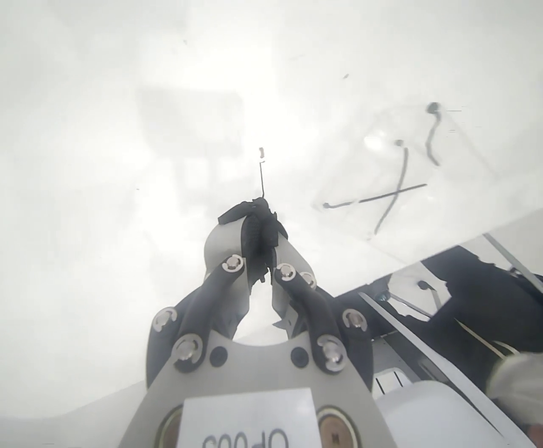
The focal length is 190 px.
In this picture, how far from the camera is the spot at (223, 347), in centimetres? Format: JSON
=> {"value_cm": 6.0}
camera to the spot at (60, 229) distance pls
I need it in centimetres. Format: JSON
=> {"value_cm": 15.1}
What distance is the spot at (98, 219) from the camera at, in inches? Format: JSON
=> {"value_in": 6.0}
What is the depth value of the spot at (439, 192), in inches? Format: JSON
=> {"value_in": 7.7}
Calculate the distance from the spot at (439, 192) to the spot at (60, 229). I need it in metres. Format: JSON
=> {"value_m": 0.349}
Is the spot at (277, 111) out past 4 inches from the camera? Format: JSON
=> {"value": true}
